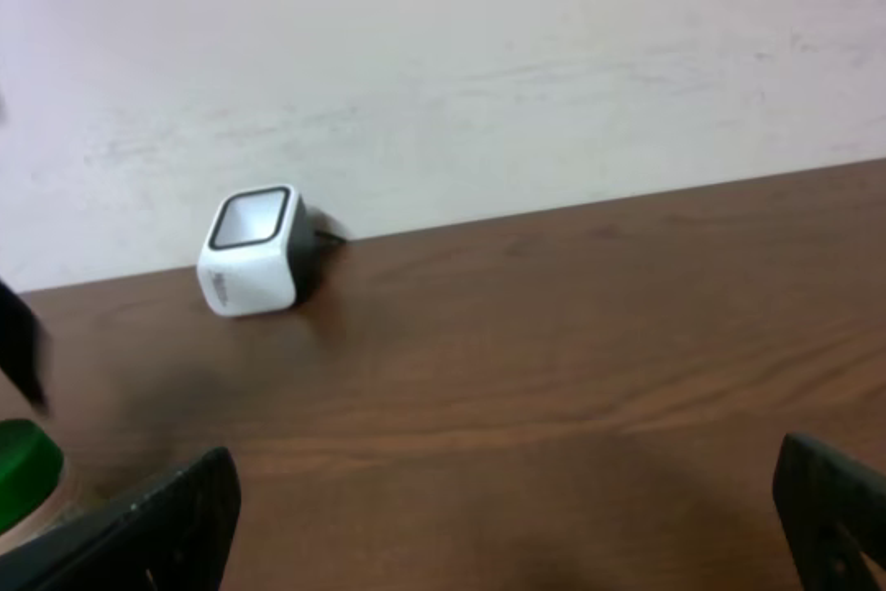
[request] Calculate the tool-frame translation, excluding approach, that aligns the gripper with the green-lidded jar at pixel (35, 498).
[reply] left 215 millimetres, down 117 millimetres
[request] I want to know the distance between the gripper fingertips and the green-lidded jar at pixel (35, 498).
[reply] 268 millimetres
